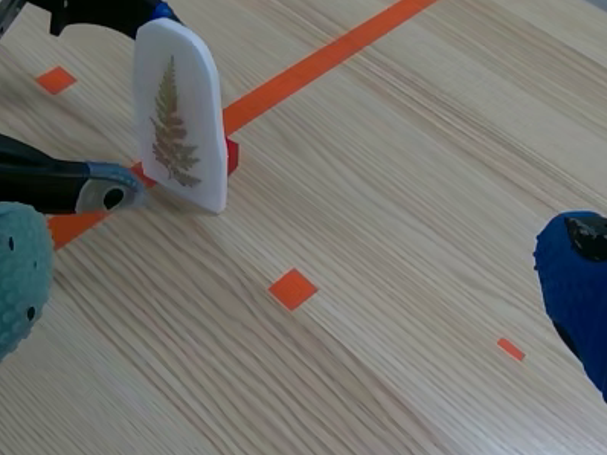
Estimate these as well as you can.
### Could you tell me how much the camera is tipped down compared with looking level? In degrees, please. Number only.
56

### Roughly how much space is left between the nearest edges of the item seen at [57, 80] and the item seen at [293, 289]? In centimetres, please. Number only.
20

